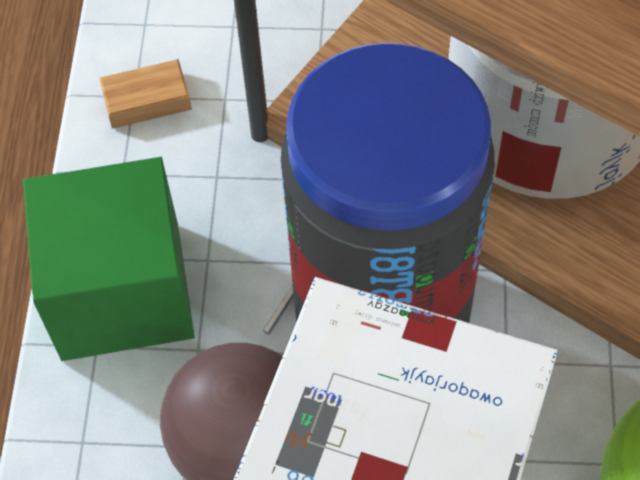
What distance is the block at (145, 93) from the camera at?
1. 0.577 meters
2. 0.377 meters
1
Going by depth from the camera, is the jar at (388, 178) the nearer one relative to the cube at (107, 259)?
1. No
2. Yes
2
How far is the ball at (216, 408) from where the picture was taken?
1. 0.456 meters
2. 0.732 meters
1
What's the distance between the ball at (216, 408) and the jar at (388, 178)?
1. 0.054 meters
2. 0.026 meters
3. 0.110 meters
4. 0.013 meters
3
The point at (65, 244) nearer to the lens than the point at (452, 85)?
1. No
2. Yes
1
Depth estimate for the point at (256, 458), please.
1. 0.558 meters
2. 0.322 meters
2
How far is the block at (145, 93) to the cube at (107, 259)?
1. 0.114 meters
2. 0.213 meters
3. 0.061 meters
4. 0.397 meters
1
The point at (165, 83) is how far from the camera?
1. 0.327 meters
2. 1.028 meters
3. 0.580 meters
3
